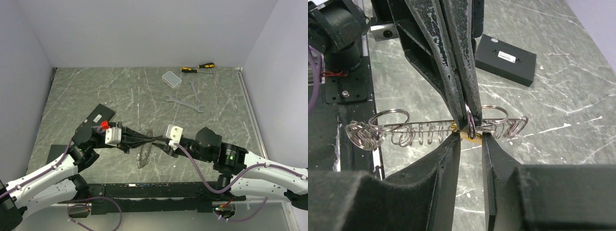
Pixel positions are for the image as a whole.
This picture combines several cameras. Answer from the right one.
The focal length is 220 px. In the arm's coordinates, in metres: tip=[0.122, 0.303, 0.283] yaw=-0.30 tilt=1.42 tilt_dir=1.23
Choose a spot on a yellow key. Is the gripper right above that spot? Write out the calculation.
Yellow key: at (471, 136)
Where the gripper would land: (438, 199)
Error right in the image ≈ -0.004 m
Error up in the image ≈ -0.010 m (measured parallel to the ground, though from here the point appears above the landing spot)
Image right, in the arm's axes = (cos(yaw), sin(yaw)) = (cos(-0.30), sin(-0.30)) = (0.955, -0.296)
Image up, in the arm's axes = (-sin(yaw), cos(yaw)) = (0.296, 0.955)
Move = error right × image right + error up × image up = -0.004 × (0.955, -0.296) + (-0.010) × (0.296, 0.955) = (-0.007, -0.008) m
Goal = tip + move = (0.122, 0.303) + (-0.007, -0.008) = (0.115, 0.295) m
Length of the move = √((-0.007)² + (-0.008)²) = 0.011 m
Lined up (within 0.02 m)? 0.011 < 0.02, so yes
